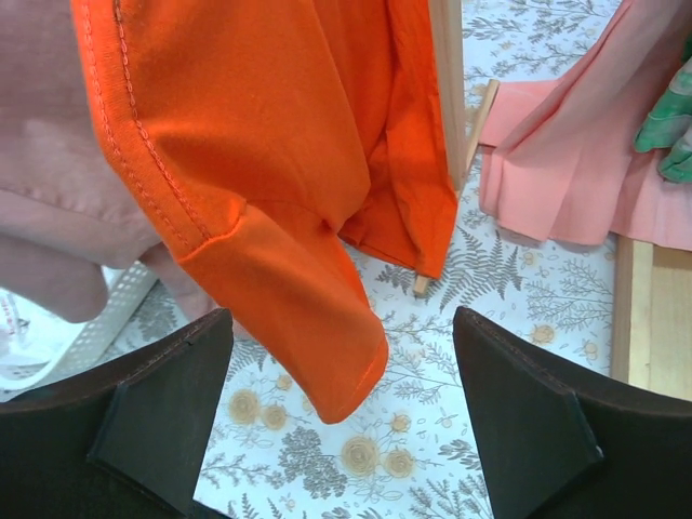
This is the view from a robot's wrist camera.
Distance from the claw tips to the fabric seen at (566,175) is estimated at 368 millimetres.
